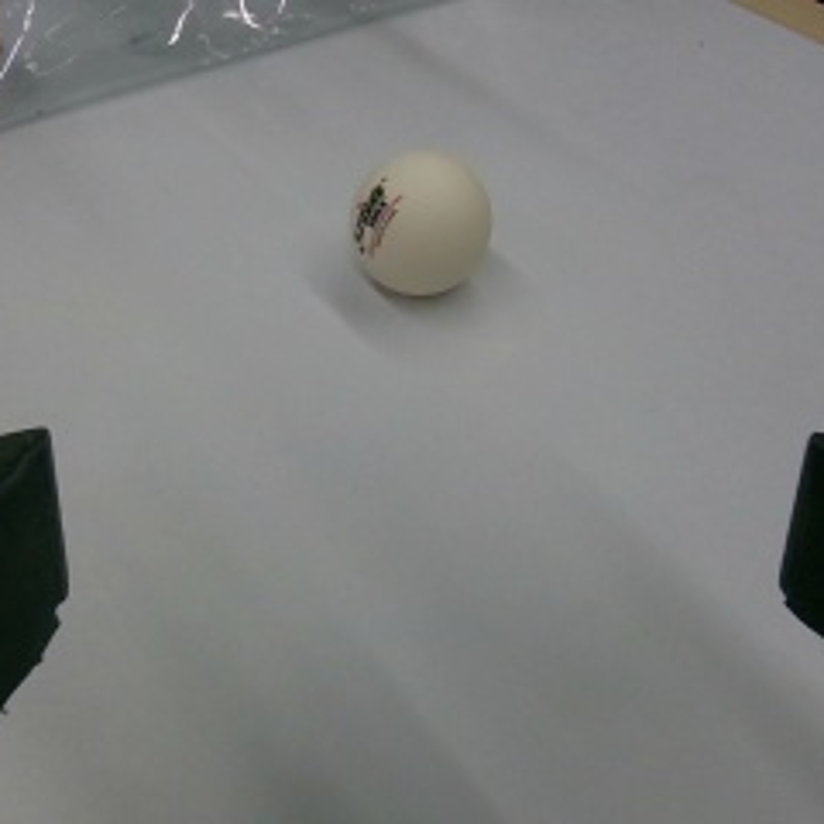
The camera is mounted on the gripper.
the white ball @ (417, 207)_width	37 mm
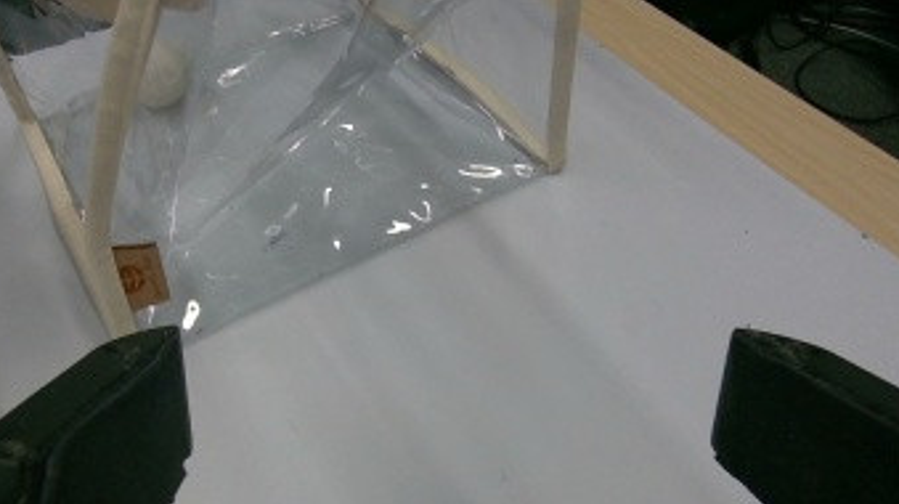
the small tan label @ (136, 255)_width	18 mm
